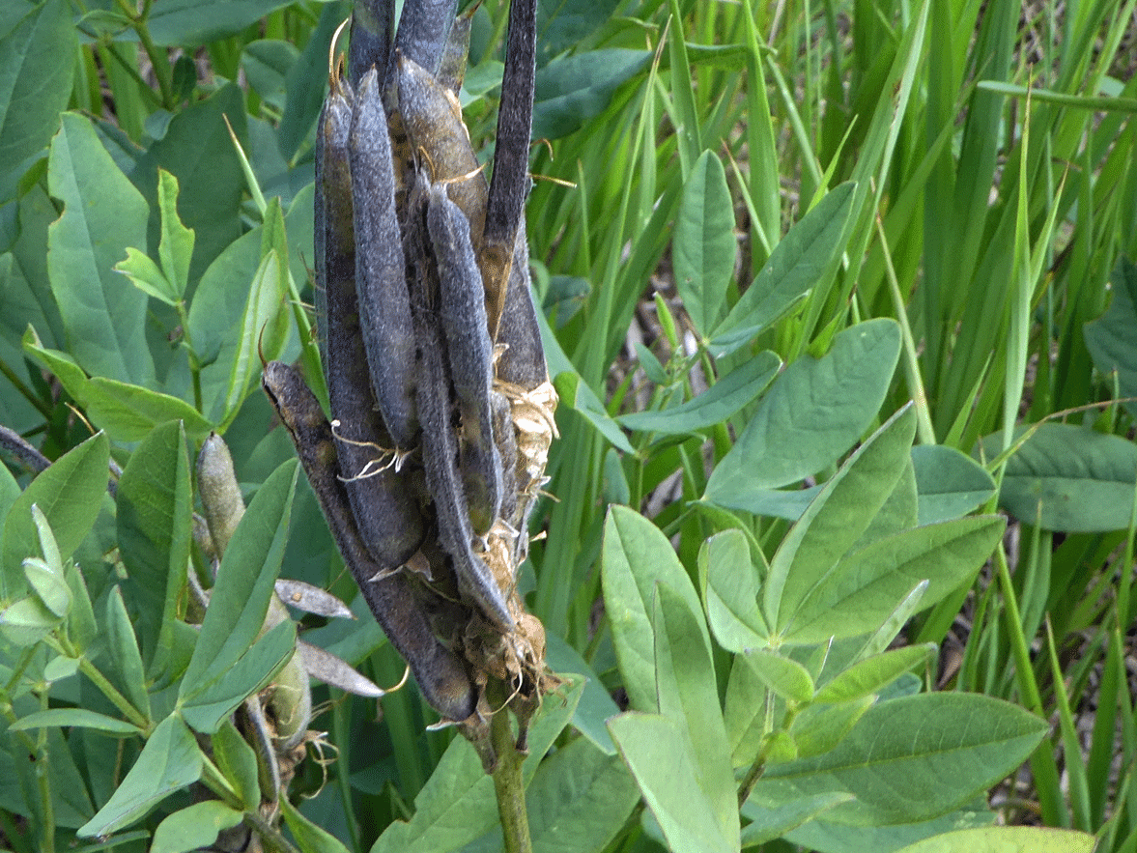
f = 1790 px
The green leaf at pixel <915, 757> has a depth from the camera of 32.4 centimetres.
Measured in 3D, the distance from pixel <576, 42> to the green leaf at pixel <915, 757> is 22.7 centimetres.
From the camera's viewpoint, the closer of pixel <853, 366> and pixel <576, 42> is pixel <853, 366>.
